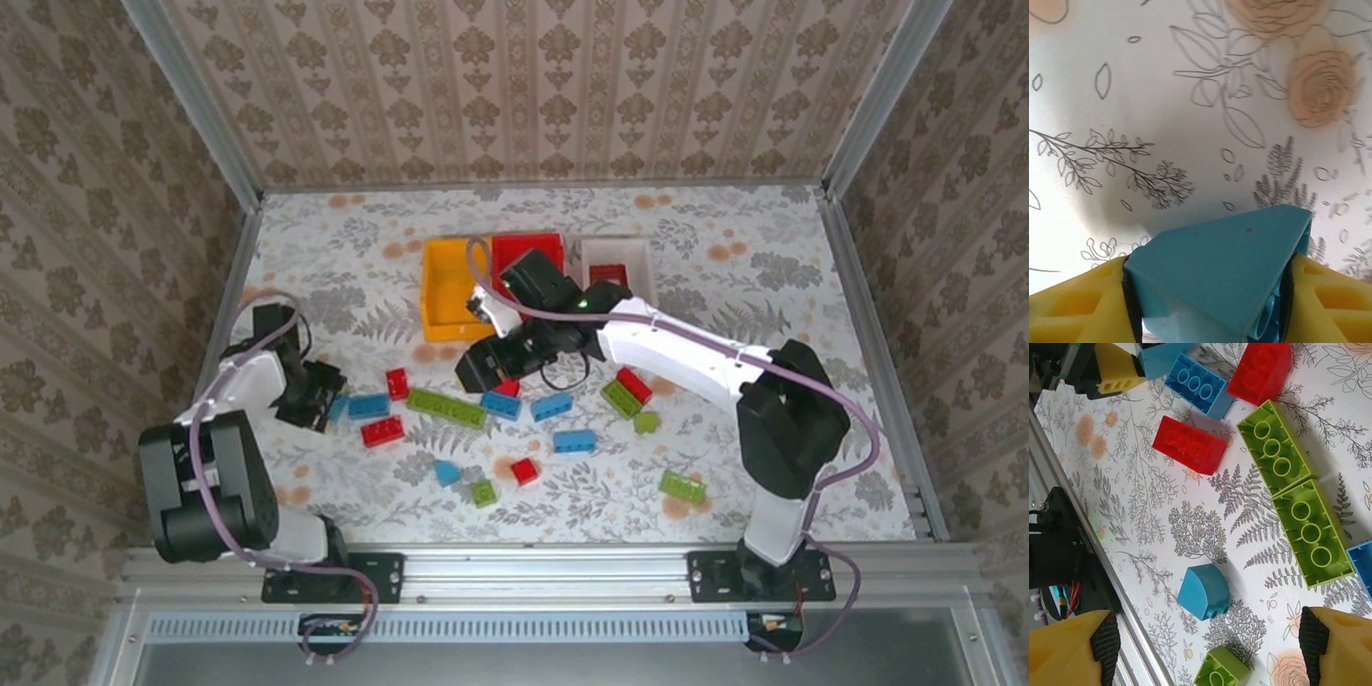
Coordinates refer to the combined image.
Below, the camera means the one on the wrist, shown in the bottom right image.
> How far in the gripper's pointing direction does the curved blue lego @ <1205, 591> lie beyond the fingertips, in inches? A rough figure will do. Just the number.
5
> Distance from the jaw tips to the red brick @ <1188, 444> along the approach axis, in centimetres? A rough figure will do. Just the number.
19
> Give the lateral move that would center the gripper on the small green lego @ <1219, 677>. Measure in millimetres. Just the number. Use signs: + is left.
-11
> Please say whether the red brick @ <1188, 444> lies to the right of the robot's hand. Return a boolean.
false
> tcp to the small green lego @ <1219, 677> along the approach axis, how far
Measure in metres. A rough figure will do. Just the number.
0.09
